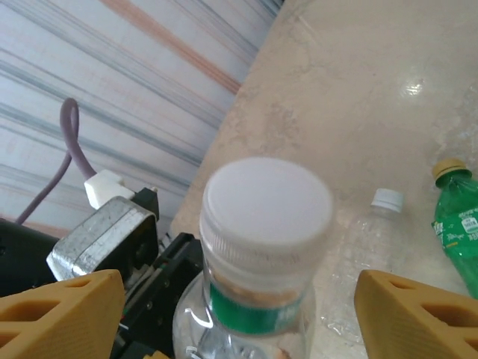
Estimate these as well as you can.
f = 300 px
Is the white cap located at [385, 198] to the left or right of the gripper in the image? Right.
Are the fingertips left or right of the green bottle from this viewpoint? Left.
